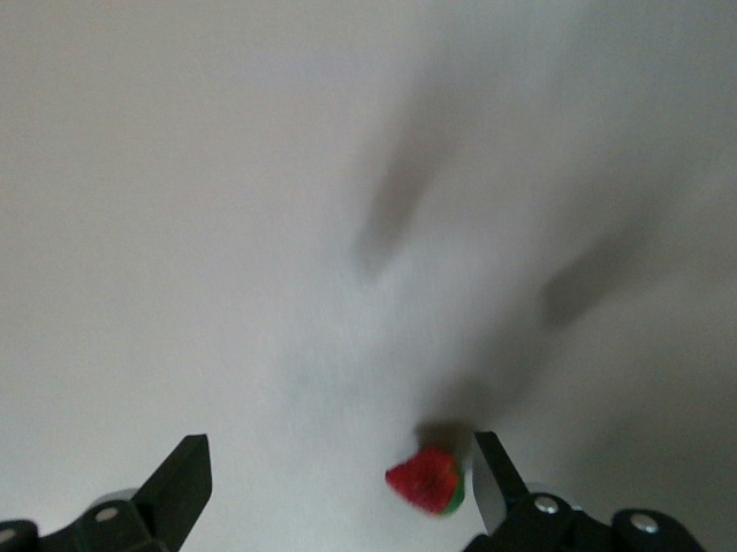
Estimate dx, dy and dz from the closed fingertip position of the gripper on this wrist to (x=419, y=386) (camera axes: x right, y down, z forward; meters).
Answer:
(0.033, -0.009, 0.041)

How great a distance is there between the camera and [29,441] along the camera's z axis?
1.093 feet

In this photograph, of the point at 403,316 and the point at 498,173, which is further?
the point at 403,316

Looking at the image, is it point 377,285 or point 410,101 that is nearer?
point 410,101

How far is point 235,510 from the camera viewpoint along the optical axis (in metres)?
0.29

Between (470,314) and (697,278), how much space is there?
8.0 centimetres

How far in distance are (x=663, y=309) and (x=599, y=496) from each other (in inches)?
3.72

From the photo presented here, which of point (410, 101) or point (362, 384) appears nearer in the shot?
point (410, 101)

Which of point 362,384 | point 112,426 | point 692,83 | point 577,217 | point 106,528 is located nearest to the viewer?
point 106,528

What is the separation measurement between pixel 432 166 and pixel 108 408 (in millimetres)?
260

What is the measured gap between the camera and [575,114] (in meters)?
0.14

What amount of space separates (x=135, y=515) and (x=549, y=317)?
0.492 ft

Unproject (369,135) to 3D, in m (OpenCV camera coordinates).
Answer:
(-0.001, -0.054, 0.168)

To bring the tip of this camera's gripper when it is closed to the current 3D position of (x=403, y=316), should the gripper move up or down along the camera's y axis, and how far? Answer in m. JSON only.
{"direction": "up", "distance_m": 0.043}

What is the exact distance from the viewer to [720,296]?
0.495 ft

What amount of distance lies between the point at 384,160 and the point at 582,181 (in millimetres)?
71

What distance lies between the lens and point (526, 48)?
0.463 ft

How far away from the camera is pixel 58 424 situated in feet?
1.02

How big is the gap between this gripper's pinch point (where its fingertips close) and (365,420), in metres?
0.06

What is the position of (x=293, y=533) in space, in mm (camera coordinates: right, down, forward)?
(-49, 161, 278)

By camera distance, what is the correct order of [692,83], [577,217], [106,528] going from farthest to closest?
[577,217]
[692,83]
[106,528]

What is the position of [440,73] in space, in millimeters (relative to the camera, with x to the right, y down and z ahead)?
(24, -70, 152)

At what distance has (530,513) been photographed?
0.330 ft

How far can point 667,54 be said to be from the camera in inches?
5.15

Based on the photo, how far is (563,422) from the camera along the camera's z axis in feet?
0.63

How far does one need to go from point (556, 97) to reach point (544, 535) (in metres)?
0.13

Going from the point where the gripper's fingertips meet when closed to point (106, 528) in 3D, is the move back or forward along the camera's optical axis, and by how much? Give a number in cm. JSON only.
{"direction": "back", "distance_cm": 6.5}
